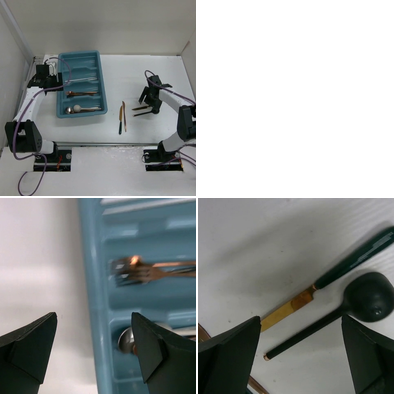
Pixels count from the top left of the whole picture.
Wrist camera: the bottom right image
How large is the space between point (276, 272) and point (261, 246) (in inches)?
1.07

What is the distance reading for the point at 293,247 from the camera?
14.3 centimetres

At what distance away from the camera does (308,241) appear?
13.9 centimetres

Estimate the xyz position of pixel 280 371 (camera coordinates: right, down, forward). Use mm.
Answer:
(-23, 109, 236)

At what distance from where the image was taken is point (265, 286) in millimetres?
166

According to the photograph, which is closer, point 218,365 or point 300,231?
point 218,365

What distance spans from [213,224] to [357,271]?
131 mm

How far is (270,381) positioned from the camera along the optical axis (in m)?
0.25

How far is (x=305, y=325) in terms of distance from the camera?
0.611 feet

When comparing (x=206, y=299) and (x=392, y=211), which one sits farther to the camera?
(x=206, y=299)

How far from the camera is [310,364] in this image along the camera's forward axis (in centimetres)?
22.1

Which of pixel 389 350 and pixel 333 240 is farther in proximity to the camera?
pixel 333 240

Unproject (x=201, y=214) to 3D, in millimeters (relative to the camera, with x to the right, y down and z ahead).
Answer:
(-77, -67, 138)

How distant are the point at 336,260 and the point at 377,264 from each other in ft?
0.12

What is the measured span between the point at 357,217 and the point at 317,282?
0.207ft

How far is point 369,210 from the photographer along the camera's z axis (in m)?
0.12

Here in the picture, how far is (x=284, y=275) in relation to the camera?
0.16 m
